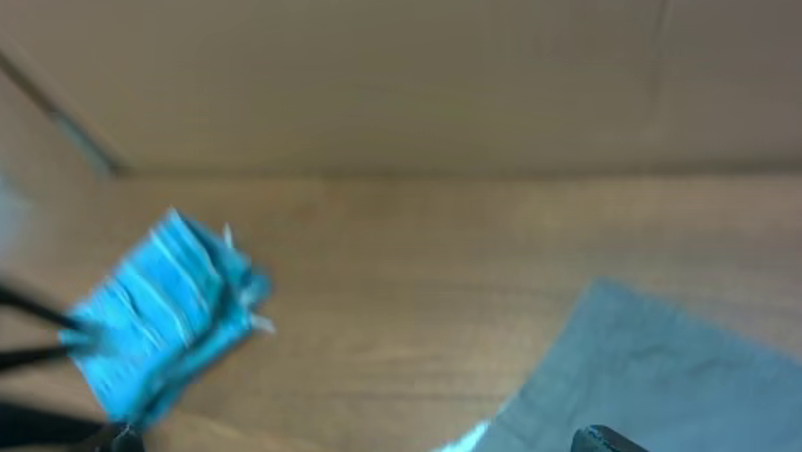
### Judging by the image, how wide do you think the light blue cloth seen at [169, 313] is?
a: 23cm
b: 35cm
a: 23cm

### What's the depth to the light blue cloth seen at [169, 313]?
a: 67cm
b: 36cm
a: 67cm

